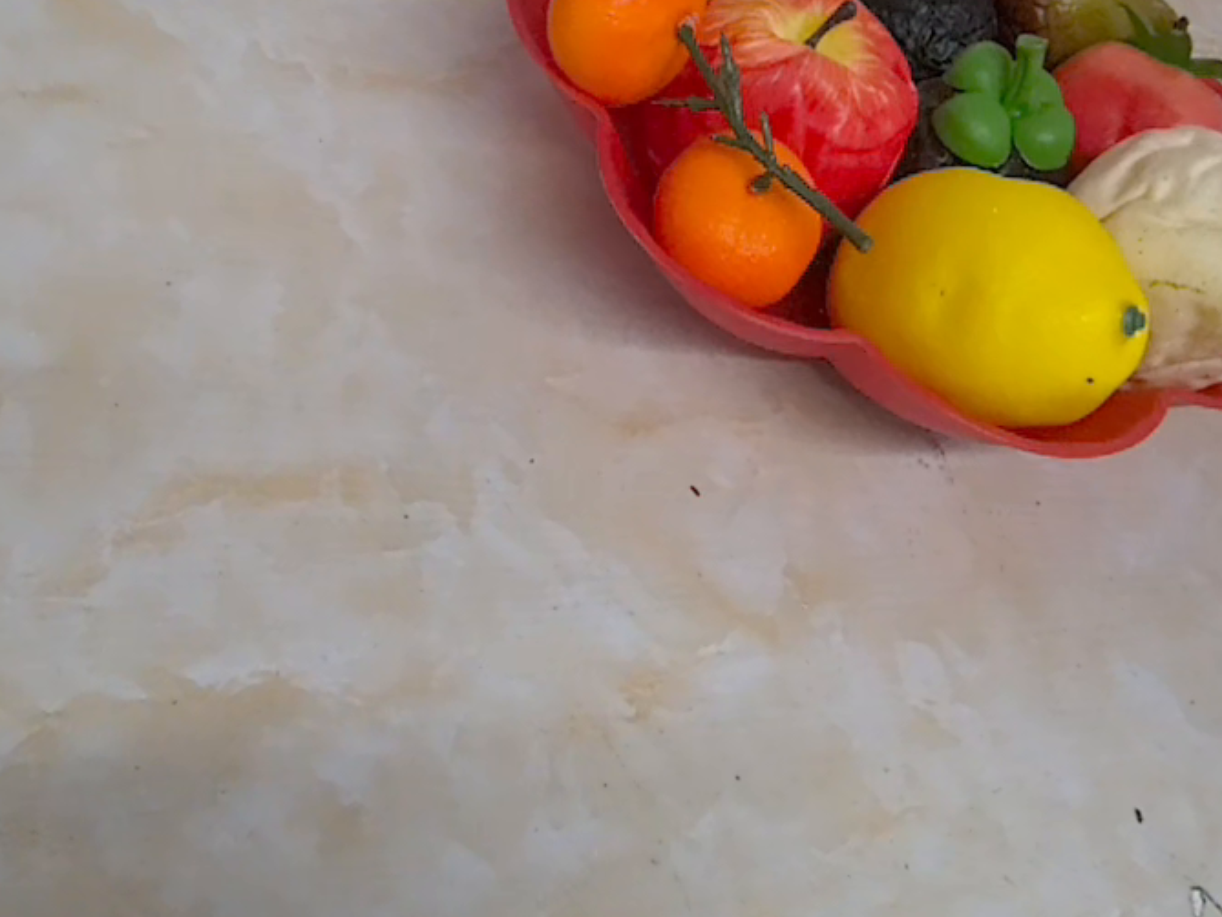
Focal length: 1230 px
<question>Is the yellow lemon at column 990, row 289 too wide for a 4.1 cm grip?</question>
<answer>Yep</answer>
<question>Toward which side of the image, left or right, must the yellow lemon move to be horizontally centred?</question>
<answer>Left</answer>
